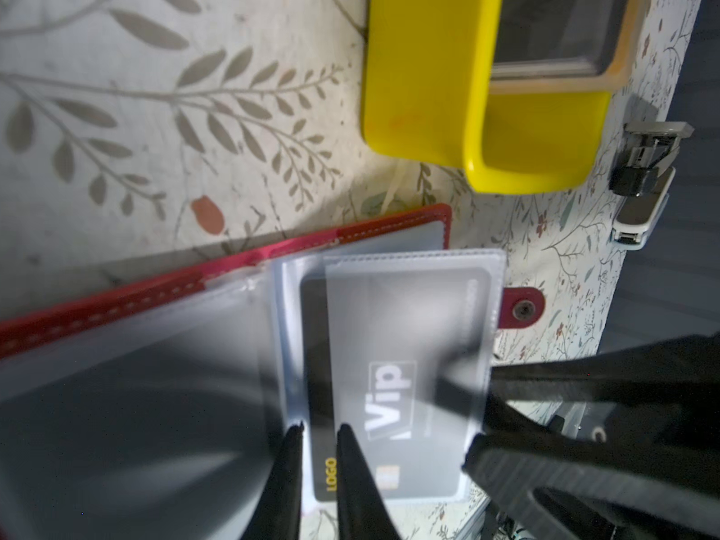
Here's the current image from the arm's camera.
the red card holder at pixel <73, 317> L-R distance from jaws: 2 inches left
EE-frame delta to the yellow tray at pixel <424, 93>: 1 inch right, then 4 inches up, then 1 inch forward
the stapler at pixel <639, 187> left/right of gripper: right
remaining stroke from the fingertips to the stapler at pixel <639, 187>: 9 inches
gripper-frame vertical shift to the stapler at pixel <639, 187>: 1 inch up
